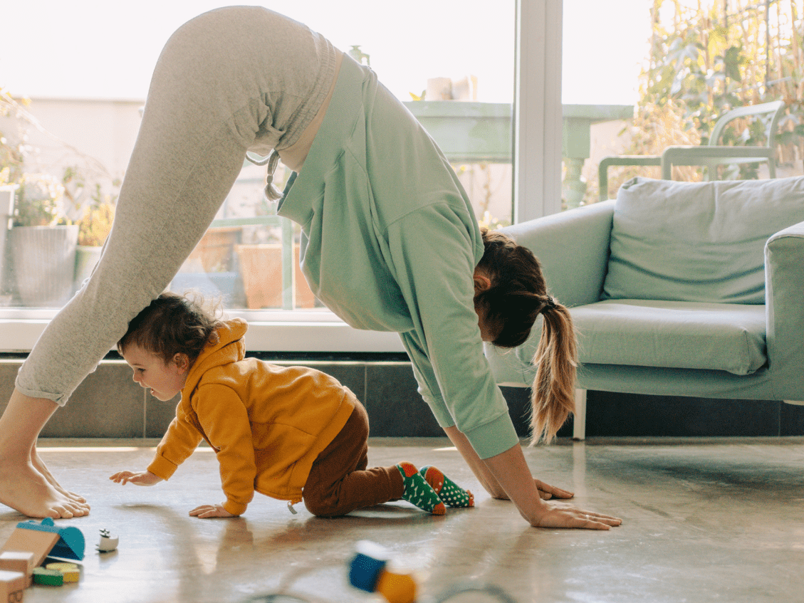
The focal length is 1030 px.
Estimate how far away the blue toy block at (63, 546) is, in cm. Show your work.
Endpoints: (17, 527), (84, 538)
Actual size ≈ 10.2 cm
Apparent size = √((84 - 17)² + (538 - 527)²) = 68 px
Depth = focal length · actual size / apparent size = 1030 · 10.2 / 68 = 154.5 cm
